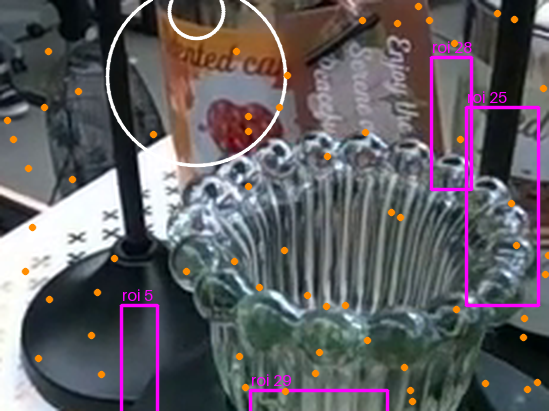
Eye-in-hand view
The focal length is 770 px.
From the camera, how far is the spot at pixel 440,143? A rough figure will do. That's 19 centimetres.
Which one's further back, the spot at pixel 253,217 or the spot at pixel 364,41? The spot at pixel 364,41.
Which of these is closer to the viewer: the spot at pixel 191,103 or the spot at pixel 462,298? The spot at pixel 462,298 is the nearer one.
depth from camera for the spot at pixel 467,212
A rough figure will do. It's about 9 centimetres away.
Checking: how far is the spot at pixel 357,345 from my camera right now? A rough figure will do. The camera is 7 centimetres from the spot at pixel 357,345.
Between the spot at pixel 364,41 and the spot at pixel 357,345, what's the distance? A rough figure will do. roughly 13 centimetres
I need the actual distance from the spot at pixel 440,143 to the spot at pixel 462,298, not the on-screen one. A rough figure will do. Best guess: 12 centimetres.
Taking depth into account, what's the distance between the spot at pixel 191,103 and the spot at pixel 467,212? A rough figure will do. roughly 14 centimetres
